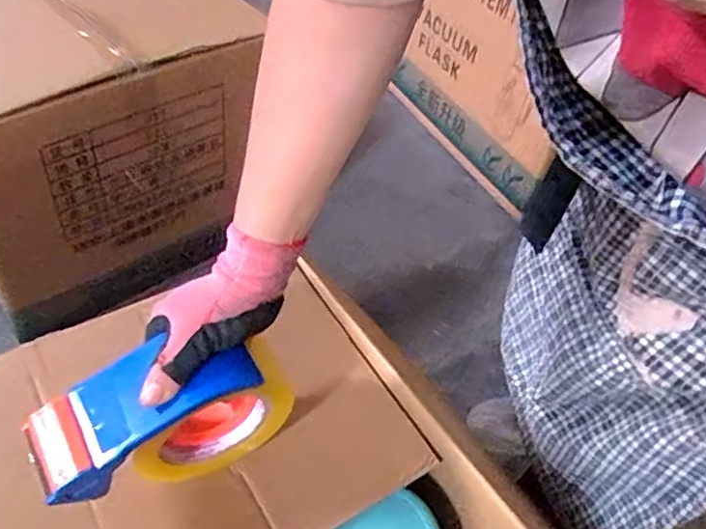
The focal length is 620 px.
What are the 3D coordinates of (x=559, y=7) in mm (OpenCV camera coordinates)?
(85, -108, 271)

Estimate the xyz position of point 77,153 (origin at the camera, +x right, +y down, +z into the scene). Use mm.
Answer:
(-370, -149, 803)

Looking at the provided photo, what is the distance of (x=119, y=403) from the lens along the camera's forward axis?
1.242 feet

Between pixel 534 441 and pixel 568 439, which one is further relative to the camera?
pixel 534 441

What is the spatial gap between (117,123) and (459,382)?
2.237 feet

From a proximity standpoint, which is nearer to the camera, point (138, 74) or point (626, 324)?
point (626, 324)

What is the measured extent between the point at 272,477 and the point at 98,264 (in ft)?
2.048

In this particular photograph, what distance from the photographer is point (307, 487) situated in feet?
1.557

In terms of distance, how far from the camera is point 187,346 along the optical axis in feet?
1.238

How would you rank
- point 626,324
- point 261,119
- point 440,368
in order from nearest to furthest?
point 261,119 < point 626,324 < point 440,368

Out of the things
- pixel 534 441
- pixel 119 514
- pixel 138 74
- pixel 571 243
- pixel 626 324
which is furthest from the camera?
pixel 138 74

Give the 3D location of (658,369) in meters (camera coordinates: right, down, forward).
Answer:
(0.216, 0.076, 0.465)

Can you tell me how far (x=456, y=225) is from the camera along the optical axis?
4.138ft

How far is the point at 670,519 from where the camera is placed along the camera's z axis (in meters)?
0.519

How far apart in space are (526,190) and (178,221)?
2.326 feet

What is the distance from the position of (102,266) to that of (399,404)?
2.087 ft

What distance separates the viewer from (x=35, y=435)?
0.383 meters

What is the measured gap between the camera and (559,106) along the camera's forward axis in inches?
12.04

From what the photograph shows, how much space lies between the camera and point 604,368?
50.2cm

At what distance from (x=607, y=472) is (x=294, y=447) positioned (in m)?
0.278

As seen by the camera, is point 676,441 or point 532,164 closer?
point 676,441

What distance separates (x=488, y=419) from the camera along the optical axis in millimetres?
1000

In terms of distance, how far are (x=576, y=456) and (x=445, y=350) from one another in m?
0.540
